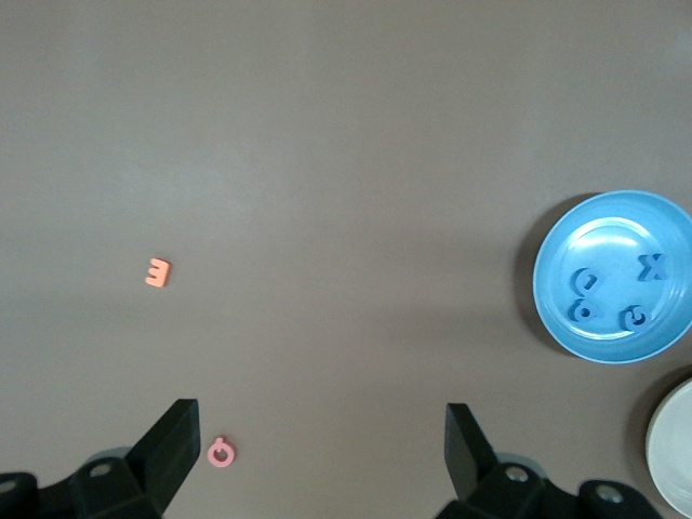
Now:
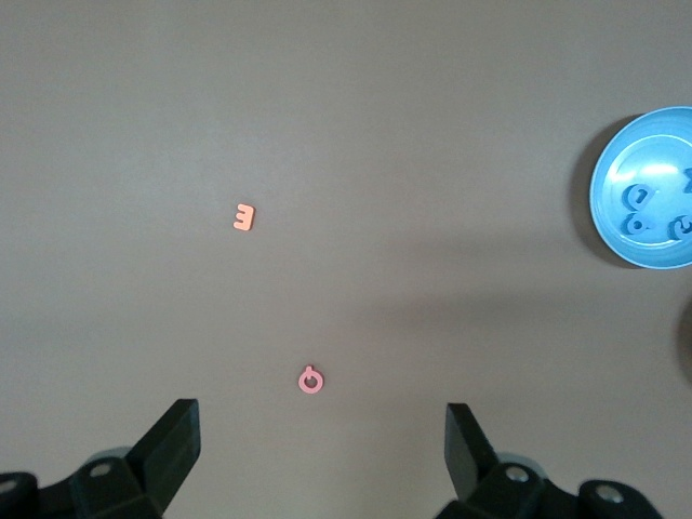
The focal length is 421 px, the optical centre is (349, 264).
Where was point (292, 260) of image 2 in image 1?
[207, 321]
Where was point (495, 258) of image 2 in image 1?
[429, 336]
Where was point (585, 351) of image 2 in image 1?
[523, 444]
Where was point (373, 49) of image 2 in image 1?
[307, 102]
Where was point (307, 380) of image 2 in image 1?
[217, 452]
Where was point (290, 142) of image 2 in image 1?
[212, 195]
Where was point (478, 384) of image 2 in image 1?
[404, 470]
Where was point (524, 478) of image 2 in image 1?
on the gripper
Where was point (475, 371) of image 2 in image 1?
[401, 456]
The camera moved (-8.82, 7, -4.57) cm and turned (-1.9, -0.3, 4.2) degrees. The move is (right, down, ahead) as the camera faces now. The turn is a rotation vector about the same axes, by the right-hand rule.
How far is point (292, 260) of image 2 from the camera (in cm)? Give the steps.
Same point in image 1: (207, 321)
Lens distortion: small
Corrected for the turn = (207, 321) rotated by (1.9, 0.3, -4.2) degrees = (214, 317)
Disparity in x = 214 - 292 = -78 px
Pixels from centre = 214 - 349 = -135 px
Depth = (focal length · move right - pixels from centre · move ahead) / disparity = (421 · (-8.82) - (-135) · (-4.57)) / (-78) = (-3713.22 - 616.95) / (-78) = -4330.17 / (-78) = 55.5 cm
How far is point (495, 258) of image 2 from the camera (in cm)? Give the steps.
Same point in image 1: (429, 336)
Lens distortion: small
Corrected for the turn = (429, 336) rotated by (1.9, 0.3, -4.2) degrees = (435, 316)
Disparity in x = 435 - 495 = -60 px
Pixels from centre = 435 - 349 = 86 px
Depth = (focal length · move right - pixels from centre · move ahead) / disparity = (421 · (-8.82) - 86 · (-4.57)) / (-60) = (-3713.22 - (-393.02)) / (-60) = -3320.2 / (-60) = 55.3 cm
